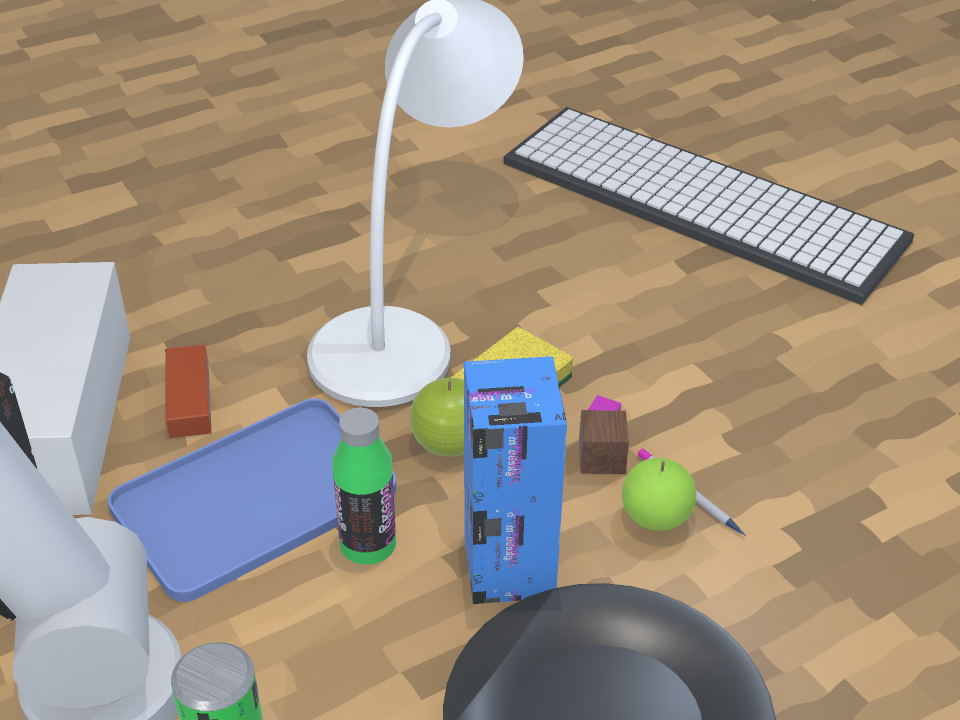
Looking through the camera, the point at (39, 534) is about 0.877 m away.
Out of the block at (187, 391) and the keyboard at (714, 203), closest to the camera is the block.
Of the point at (196, 425) and the point at (166, 662), the camera is closer to the point at (166, 662).
The depth at the box at (65, 367) is 1.170 m.
The direct distance between the keyboard at (714, 203) and the point at (196, 425) works out to 0.607 m.
